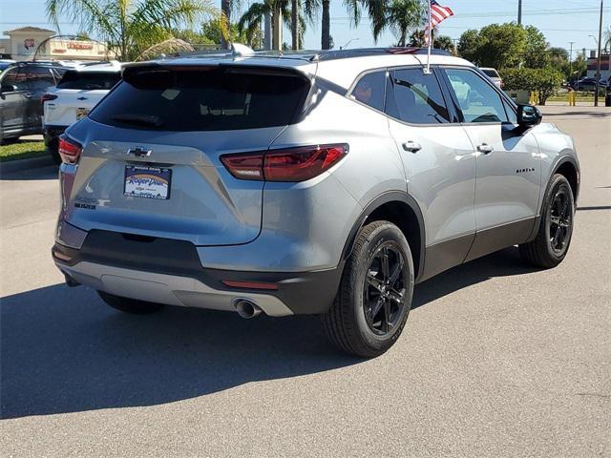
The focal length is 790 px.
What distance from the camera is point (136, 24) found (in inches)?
662

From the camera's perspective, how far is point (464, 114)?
18.6ft

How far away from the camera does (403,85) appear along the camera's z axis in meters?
5.16

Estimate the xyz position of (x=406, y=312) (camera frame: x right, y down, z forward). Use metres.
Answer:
(0.63, 0.52, 4.91)

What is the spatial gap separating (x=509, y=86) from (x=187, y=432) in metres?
48.2

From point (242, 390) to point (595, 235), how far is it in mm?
5440

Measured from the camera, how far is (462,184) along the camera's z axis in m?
5.38

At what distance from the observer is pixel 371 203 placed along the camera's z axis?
14.6 feet

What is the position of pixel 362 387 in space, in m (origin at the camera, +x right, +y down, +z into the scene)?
(0.31, 0.87, 4.29)

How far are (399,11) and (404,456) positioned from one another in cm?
4284

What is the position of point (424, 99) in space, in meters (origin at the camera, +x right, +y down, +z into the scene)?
(0.80, -0.88, 5.32)

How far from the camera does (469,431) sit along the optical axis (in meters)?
3.76

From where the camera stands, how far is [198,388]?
4281 mm

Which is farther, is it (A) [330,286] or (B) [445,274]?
(B) [445,274]

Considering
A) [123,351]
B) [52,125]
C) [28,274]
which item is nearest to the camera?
[123,351]

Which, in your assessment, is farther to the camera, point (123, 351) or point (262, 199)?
point (123, 351)

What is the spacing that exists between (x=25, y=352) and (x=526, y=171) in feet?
12.9

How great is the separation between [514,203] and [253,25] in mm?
37066

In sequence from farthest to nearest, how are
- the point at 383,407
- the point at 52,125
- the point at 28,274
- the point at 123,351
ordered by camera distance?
1. the point at 52,125
2. the point at 28,274
3. the point at 123,351
4. the point at 383,407

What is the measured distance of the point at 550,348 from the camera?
4.93 meters

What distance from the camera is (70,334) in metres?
5.17

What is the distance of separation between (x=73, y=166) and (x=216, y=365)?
1451 millimetres

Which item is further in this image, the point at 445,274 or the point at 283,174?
the point at 445,274
